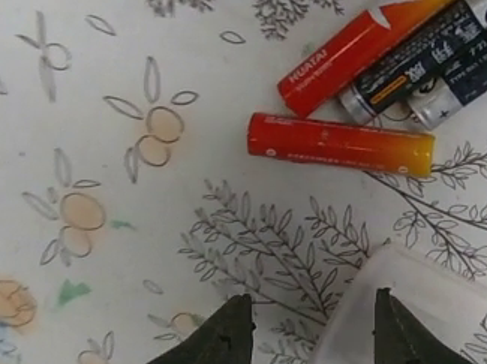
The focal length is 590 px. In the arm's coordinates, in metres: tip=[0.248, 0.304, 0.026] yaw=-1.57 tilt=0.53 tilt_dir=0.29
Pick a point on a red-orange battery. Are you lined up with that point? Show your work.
Red-orange battery: pixel (285, 138)
Where the gripper would land: (320, 289)
Offset right in the picture ≈ -0.006 m
Offset up in the picture ≈ 0.043 m
Picture right, in the arm's axes = (cos(yaw), sin(yaw)) = (cos(-1.57), sin(-1.57)) = (0.001, -1.000)
Picture up, in the arm's axes = (-sin(yaw), cos(yaw)) = (1.000, 0.001)
Move = offset right · picture right + offset up · picture up = -0.006 · (0.001, -1.000) + 0.043 · (1.000, 0.001) = (0.043, 0.006) m
Target = tip + move = (0.248, 0.304) + (0.043, 0.006) = (0.291, 0.310) m
Length of the move = √(0.043² + 0.006²) = 0.043 m
Lined up (within 0.02 m)? 0.043 ≥ 0.02, so no
